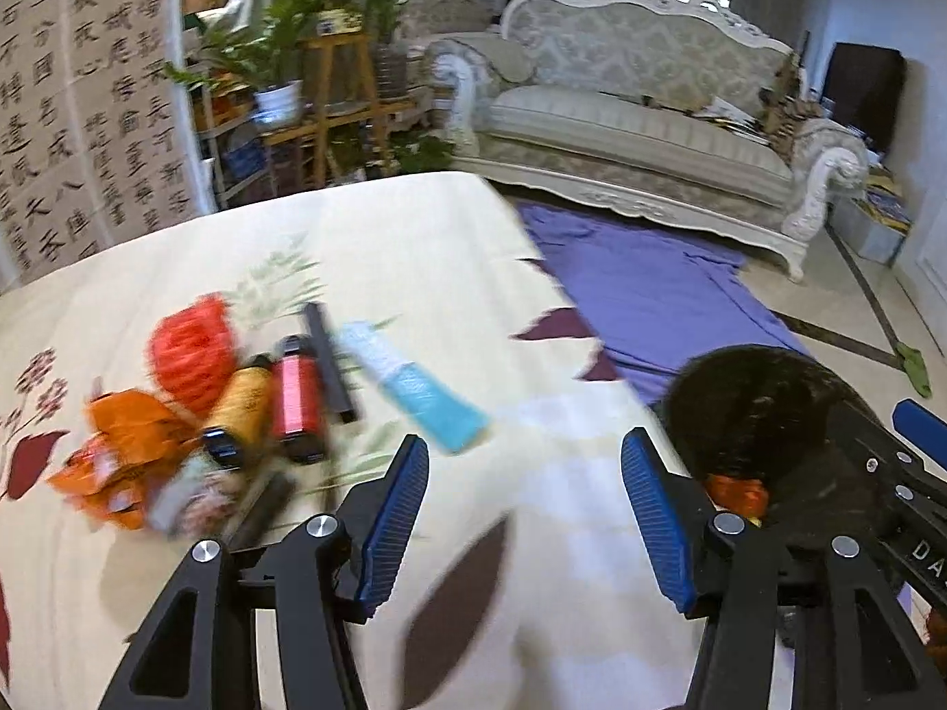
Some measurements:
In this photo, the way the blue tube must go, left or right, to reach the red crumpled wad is left.
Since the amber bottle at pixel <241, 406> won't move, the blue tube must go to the left in the image to meet it.
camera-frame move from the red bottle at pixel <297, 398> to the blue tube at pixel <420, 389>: 5.3 centimeters right, 0.3 centimeters up and 2.6 centimeters forward
